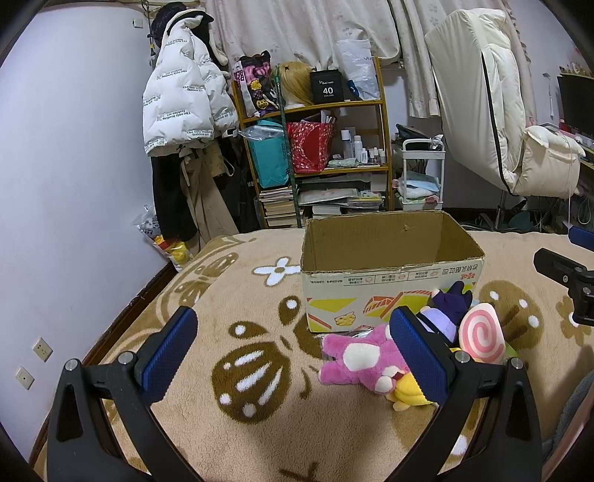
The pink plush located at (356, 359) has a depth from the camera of 220 mm.
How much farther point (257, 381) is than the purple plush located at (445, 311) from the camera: 38 mm.
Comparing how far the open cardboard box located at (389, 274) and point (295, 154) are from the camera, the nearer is the open cardboard box located at (389, 274).
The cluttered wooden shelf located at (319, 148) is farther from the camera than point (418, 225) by 659 mm.
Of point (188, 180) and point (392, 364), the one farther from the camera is point (188, 180).
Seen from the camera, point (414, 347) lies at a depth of 77 mm.
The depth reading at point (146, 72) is 874 mm.
